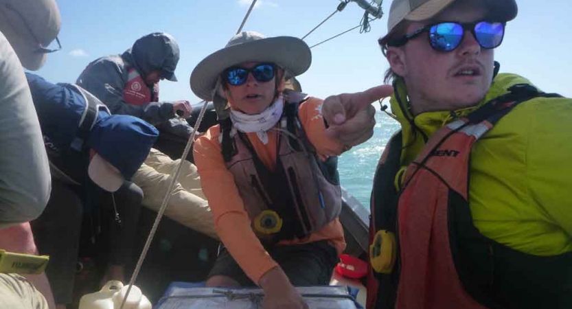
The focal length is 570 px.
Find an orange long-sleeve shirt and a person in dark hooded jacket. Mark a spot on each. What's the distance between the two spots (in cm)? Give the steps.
Orange long-sleeve shirt: at (233, 203), depth ≈ 159.1 cm
Person in dark hooded jacket: at (143, 103), depth ≈ 312.2 cm
Gap across the image ≈ 75.2 cm
Depth gap = 312.2 - 159.1 = 153.1 cm
Straight-line distance = √(gap across the image² + depth gap²) = √(75.2² + 153.1²) = 170.6 cm
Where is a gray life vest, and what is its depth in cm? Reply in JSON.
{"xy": [286, 185], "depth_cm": 165.6}
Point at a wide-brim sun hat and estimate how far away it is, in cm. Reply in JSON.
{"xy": [250, 53], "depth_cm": 164.6}
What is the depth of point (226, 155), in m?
1.676
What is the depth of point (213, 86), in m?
1.791
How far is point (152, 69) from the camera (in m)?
3.129
